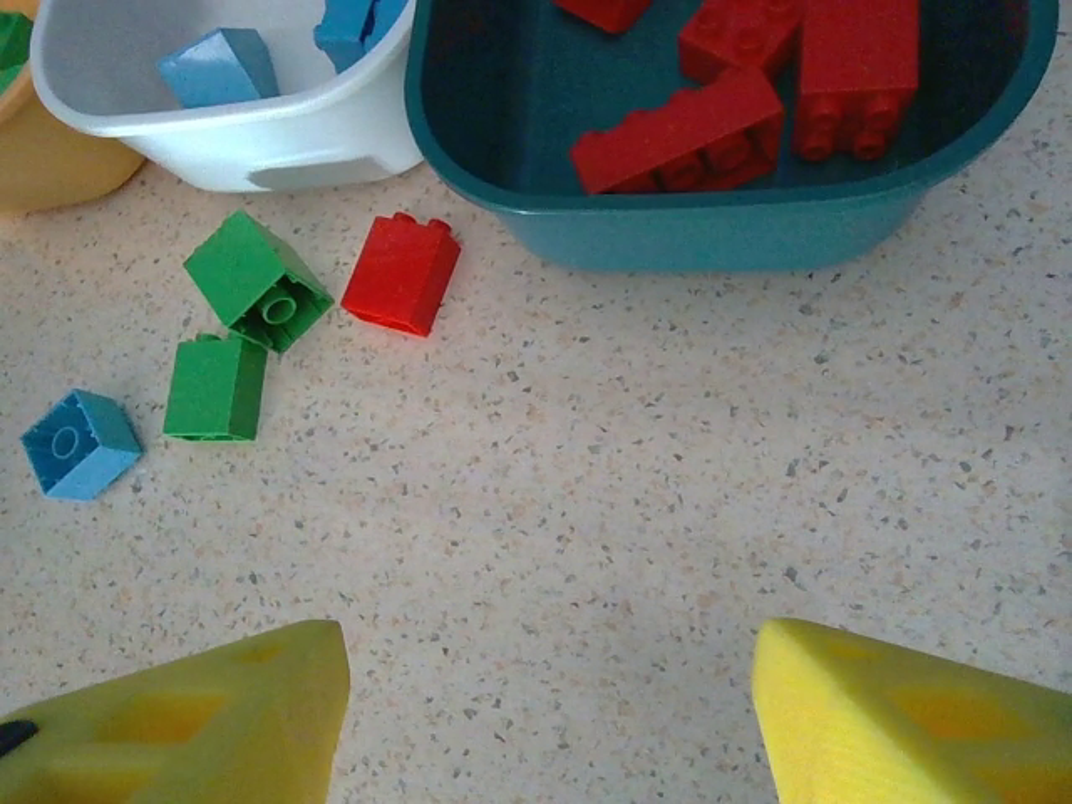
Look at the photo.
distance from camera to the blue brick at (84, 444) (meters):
0.257
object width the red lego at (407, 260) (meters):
0.034
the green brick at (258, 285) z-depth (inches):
9.3
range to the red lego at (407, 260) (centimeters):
24.1
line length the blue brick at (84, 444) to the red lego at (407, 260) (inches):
5.9
